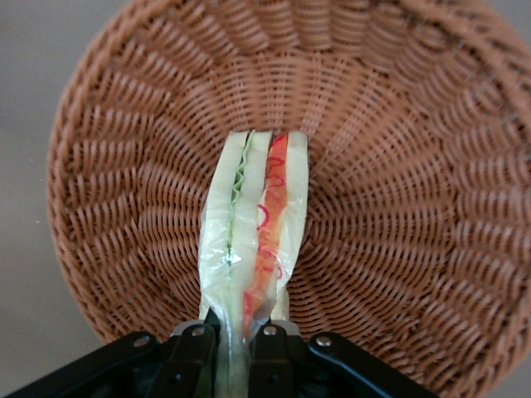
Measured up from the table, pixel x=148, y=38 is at 5 cm.
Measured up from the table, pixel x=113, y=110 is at 4 cm.
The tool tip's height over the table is 8 cm.
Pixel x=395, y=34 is 4 cm above the table.
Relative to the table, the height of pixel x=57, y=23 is 0 cm.
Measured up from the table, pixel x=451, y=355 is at 4 cm.
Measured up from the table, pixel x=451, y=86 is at 4 cm.
